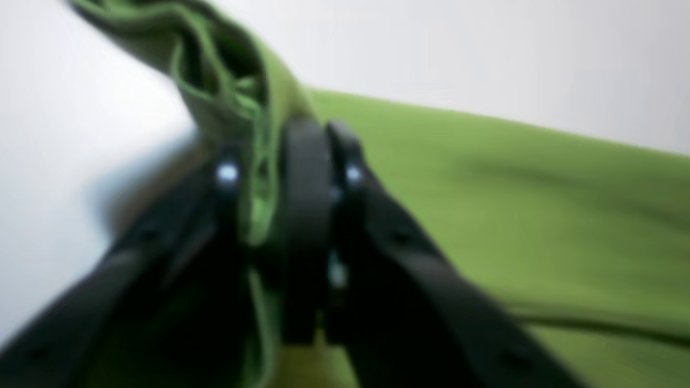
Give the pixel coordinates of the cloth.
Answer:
(615, 222)

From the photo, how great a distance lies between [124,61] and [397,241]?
184mm

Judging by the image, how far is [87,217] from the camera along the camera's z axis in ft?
0.642

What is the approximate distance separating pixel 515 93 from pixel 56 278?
21.5 cm

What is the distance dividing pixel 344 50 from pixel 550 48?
4.08 inches

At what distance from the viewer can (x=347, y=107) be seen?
21.6 cm

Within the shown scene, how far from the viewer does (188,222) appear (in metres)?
0.090

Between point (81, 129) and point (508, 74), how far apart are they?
19.7 centimetres

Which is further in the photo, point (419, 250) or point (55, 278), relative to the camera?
point (55, 278)

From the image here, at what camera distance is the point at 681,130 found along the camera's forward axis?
0.885 feet

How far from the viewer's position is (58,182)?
198 mm

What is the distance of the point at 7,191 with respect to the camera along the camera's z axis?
0.192 m

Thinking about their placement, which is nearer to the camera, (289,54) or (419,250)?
(419,250)

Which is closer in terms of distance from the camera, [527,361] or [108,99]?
[527,361]

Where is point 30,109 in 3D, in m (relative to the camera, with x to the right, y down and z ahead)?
(-0.133, -0.036, 0.207)

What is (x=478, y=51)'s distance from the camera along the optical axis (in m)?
0.265

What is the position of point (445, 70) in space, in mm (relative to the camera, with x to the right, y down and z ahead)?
(46, -58, 256)

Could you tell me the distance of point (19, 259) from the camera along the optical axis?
18.4 centimetres
